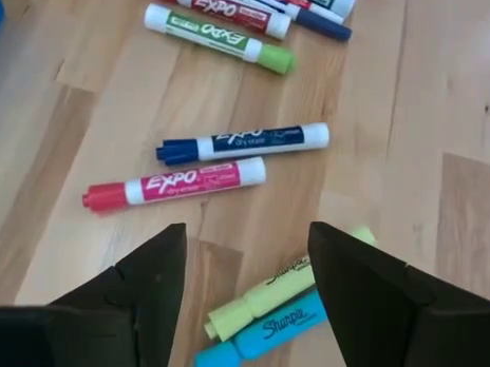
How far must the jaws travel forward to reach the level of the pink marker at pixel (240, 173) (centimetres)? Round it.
Roughly 12 cm.
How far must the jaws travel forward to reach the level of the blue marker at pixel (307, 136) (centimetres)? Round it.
Roughly 14 cm.
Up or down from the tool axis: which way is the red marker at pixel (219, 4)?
Up.
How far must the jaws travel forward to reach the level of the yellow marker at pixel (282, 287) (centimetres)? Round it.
Roughly 8 cm.
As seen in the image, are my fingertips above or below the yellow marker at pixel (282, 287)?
Above.
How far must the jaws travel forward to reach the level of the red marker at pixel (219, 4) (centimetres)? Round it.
Roughly 20 cm.
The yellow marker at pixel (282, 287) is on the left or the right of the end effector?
Right.
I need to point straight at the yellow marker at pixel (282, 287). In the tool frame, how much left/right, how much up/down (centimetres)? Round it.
3 cm to the right / 8 cm down.
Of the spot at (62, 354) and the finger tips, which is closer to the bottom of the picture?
The spot at (62, 354).
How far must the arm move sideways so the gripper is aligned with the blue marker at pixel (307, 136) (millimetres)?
51 mm to the right.
